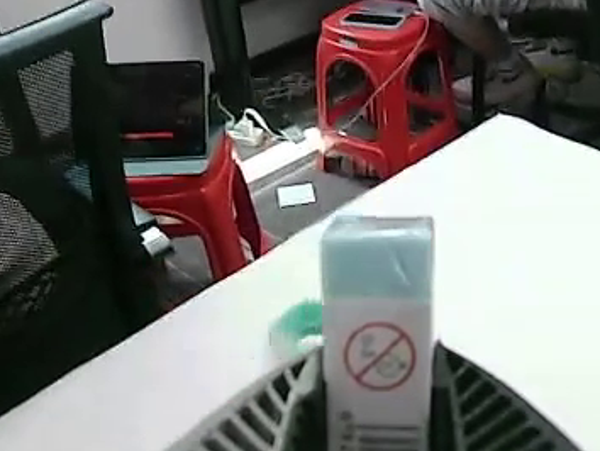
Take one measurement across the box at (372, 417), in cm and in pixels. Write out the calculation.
Physical size ≈ 1.5 cm
Edges: (327, 417), (429, 417)
Size in the image = 429 - 327 = 102 px
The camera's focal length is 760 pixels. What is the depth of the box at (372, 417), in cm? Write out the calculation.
Distance = focal length * physical size / size in the image = 760 * 1.5 / 102 = 11.2 cm
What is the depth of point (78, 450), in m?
0.543
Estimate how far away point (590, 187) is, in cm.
76.9
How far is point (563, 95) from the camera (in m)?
2.491
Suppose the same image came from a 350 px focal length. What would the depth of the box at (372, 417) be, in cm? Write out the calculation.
Distance = focal length * physical size / size in the image = 350 * 1.5 / 102 = 5.1 cm
